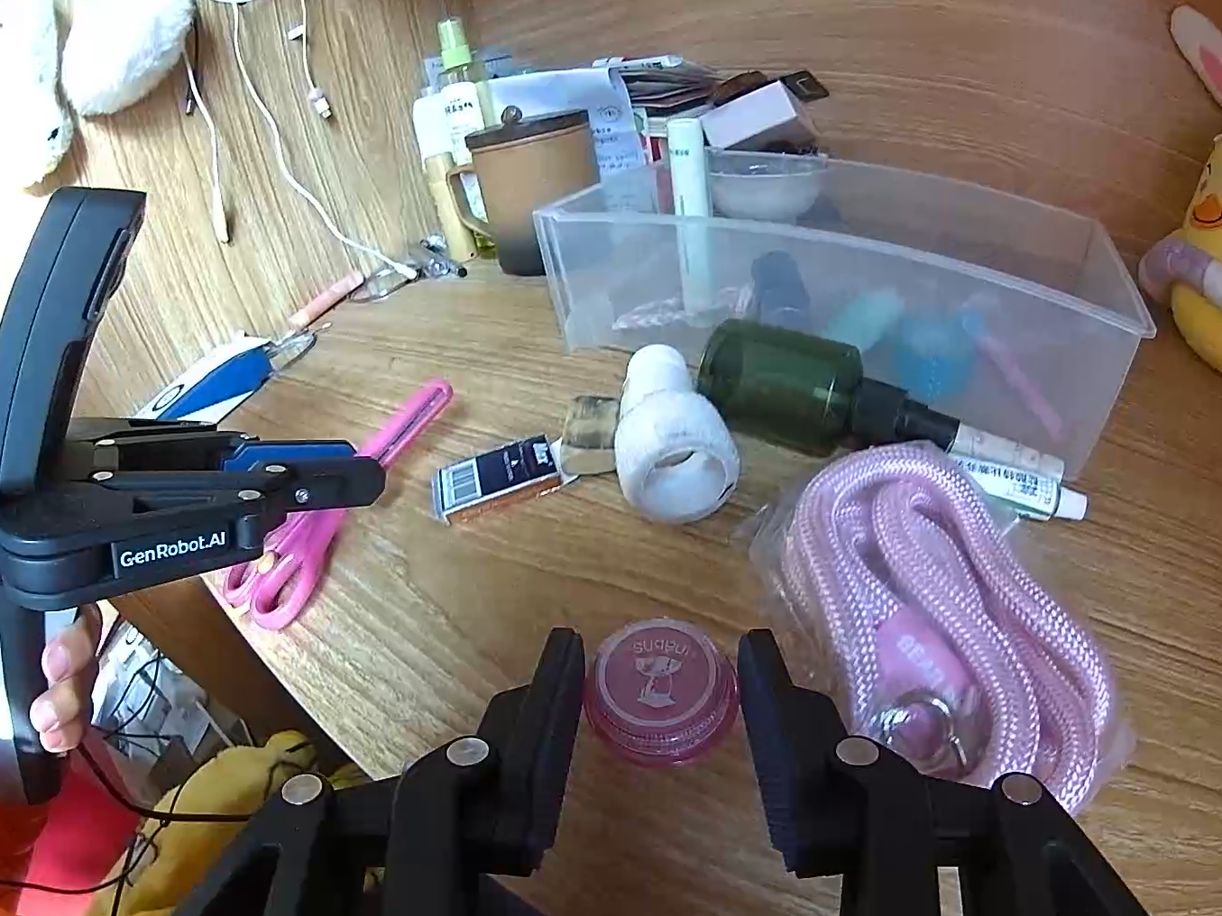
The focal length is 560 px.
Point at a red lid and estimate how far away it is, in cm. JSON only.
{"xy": [658, 699], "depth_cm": 10.8}
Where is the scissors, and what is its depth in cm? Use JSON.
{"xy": [278, 585], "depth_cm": 17.6}
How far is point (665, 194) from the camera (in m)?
0.293
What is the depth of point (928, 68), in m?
0.284
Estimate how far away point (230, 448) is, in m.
0.170
